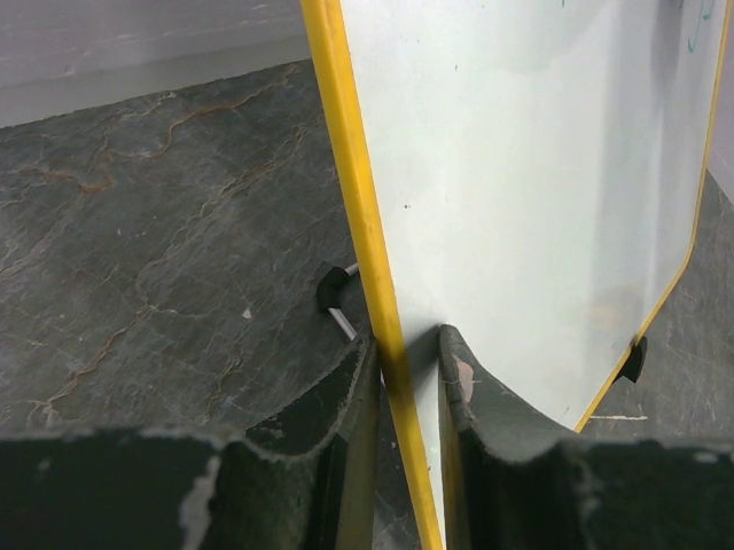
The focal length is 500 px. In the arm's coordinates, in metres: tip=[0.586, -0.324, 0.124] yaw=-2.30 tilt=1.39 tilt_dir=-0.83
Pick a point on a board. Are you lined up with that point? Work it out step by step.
Board: pixel (520, 111)
Where the gripper would land if lowered vertically: (408, 338)
Gap right in the picture ≈ 0.020 m
Gap up in the picture ≈ 0.066 m
Picture right, in the arm's axes = (cos(yaw), sin(yaw)) = (cos(-2.30), sin(-2.30)) = (-0.666, -0.746)
Picture up, in the arm's axes = (-sin(yaw), cos(yaw)) = (0.746, -0.666)
Move = gap right × picture right + gap up × picture up = 0.020 × (-0.666, -0.746) + 0.066 × (0.746, -0.666) = (0.036, -0.059) m
Target = tip + move = (0.586, -0.324) + (0.036, -0.059) = (0.622, -0.383) m
Distance to move = √(0.036² + (-0.059)²) = 0.069 m
Lined up (within 0.02 m)? 0.069 ≥ 0.02, so no
